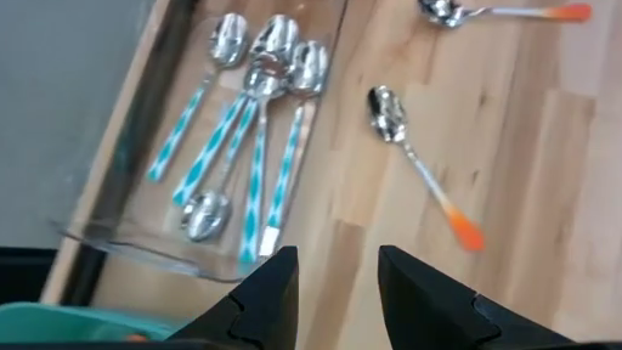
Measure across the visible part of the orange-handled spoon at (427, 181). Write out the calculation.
Real size ≈ 16.8 cm
Endpoints: (370, 89), (470, 249)
Size in the image = √((470 − 370)² + (249 − 89)²) = 189 px
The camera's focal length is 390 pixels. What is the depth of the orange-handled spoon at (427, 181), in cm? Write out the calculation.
Depth = focal length × real size ÷ size in the image = 390 × 16.8 ÷ 189 = 34.7 cm
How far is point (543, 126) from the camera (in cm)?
36.4
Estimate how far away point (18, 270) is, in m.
0.71
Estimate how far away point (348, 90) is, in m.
0.38
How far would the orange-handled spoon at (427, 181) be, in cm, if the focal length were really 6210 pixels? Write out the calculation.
Depth = focal length × real size ÷ size in the image = 6210 × 16.8 ÷ 189 = 552.0 cm
